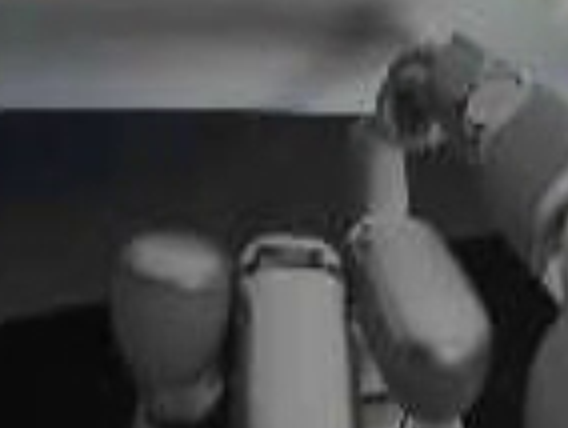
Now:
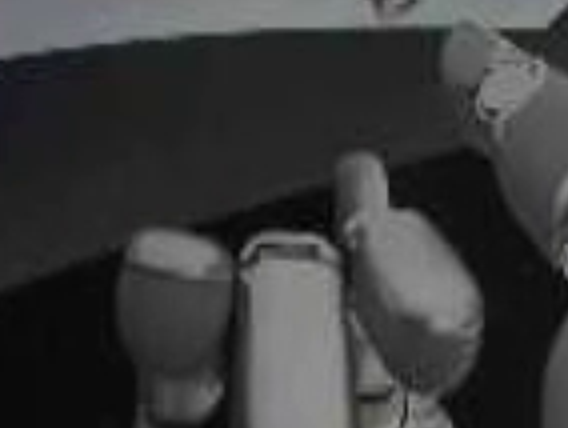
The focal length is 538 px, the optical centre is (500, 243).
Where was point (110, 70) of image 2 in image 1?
[120, 130]
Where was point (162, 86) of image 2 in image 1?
[177, 152]
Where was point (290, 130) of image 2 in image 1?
[312, 205]
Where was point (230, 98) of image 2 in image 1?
[250, 170]
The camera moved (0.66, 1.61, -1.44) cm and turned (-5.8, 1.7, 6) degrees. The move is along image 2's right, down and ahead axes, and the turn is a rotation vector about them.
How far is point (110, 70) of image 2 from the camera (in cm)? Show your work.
Match in image 1: (120, 130)
Lens distortion: too large to triangulate
Depth by eye: about 13.6 cm
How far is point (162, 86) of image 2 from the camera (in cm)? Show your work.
Match in image 1: (177, 152)
Lens distortion: too large to triangulate
Depth by eye: about 16.1 cm
